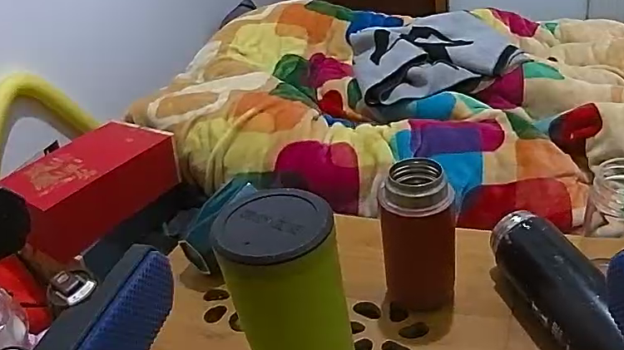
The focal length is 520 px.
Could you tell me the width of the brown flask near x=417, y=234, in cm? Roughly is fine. 6 cm.
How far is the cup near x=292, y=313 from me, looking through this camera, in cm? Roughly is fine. 25 cm.
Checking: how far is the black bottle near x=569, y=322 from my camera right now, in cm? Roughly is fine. 34 cm.
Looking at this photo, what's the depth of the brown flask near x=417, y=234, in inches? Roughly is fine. 15 in.
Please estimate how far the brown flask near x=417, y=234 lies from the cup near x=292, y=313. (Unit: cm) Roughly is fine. 16 cm.
